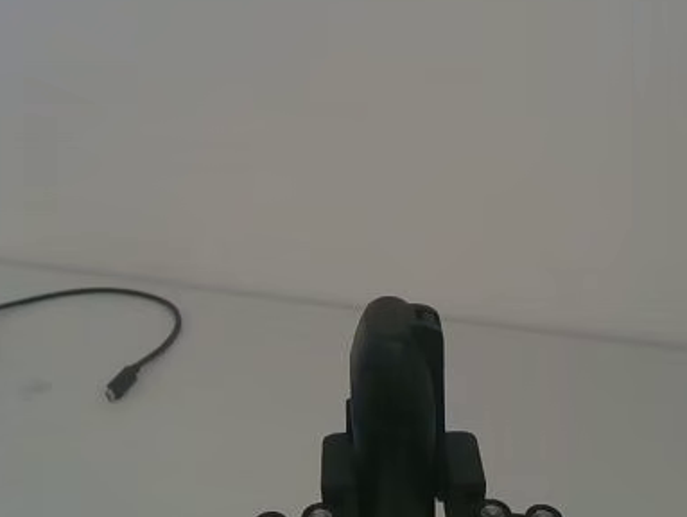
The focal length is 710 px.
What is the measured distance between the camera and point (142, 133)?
26.87 inches

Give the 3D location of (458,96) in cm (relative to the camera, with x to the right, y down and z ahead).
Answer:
(9.2, -12.9, 57.1)

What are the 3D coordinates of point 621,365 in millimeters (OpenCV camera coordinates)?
(224, 86, 553)

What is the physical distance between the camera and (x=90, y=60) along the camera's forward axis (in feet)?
2.200

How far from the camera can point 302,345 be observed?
0.585m

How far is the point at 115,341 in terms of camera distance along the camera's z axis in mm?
590

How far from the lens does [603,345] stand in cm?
58.4

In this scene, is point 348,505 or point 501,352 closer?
point 348,505

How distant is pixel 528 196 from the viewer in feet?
1.911

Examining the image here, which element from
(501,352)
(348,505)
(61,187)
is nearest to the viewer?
(348,505)

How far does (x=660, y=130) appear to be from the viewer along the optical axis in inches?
20.81

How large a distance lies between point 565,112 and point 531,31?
0.215ft

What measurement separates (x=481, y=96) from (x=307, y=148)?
159 mm

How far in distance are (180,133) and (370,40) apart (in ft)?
0.668

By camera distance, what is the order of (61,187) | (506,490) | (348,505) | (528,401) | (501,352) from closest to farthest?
(348,505), (506,490), (528,401), (501,352), (61,187)

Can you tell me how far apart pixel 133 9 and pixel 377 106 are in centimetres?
23.3

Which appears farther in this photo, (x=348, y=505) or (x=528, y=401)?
(x=528, y=401)

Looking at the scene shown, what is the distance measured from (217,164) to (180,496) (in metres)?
0.341

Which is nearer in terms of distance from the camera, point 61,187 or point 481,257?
point 481,257

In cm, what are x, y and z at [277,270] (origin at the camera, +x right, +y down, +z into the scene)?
(-6.4, 1.2, 69.3)

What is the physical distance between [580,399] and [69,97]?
0.538 m

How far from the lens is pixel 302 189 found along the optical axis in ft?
2.132

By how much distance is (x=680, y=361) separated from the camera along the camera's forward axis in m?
0.554
